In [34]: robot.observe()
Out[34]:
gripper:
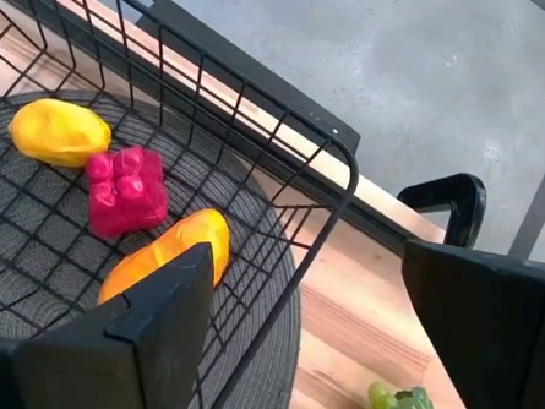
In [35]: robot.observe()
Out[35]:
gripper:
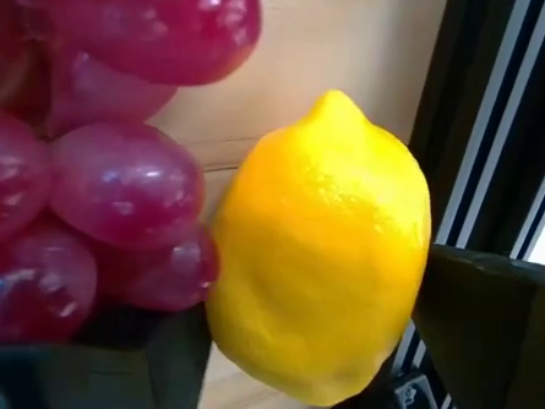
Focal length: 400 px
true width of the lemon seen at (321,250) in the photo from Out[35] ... 4.4 centimetres
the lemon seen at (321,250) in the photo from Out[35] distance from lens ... 7.5 centimetres
